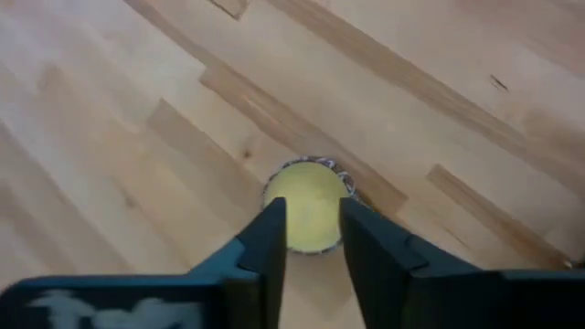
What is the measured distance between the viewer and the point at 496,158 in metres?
0.18

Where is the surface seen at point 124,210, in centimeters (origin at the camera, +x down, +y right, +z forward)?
(4.3, -14.8, 26.3)

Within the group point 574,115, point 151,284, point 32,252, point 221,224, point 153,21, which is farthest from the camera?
point 32,252

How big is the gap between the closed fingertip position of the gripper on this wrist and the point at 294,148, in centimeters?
11.4

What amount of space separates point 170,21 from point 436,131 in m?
0.23

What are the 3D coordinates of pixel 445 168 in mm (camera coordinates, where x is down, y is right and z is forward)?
(4, 99, 190)

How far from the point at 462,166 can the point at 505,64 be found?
0.223 ft

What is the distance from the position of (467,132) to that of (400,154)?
0.04 metres

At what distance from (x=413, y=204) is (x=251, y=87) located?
14.4 centimetres

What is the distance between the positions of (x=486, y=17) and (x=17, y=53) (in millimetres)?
423

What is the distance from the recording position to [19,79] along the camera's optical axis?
302mm

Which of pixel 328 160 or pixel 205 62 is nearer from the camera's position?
pixel 328 160

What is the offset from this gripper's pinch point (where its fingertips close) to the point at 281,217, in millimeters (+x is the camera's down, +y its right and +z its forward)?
(-2, -13, -21)

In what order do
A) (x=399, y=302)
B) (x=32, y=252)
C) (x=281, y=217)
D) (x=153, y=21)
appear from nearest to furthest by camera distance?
(x=399, y=302)
(x=281, y=217)
(x=153, y=21)
(x=32, y=252)

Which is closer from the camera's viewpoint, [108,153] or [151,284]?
[151,284]

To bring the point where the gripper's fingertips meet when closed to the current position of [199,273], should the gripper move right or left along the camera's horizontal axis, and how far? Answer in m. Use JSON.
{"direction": "left", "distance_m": 0.028}

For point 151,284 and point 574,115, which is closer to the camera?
point 151,284

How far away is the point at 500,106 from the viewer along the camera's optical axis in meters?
0.18

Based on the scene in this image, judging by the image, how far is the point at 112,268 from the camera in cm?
26.6

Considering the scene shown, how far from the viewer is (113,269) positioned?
10.47 inches

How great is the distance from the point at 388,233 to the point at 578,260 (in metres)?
0.17

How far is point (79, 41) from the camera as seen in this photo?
0.28m

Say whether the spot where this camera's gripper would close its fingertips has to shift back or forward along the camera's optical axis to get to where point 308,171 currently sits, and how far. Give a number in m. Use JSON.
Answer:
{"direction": "forward", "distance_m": 0.078}

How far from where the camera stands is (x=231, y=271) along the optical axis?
0.06 m

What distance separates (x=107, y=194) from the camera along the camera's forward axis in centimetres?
26.9

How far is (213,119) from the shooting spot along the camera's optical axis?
9.39 inches

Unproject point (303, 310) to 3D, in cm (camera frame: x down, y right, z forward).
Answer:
(10.8, 0.9, 21.6)
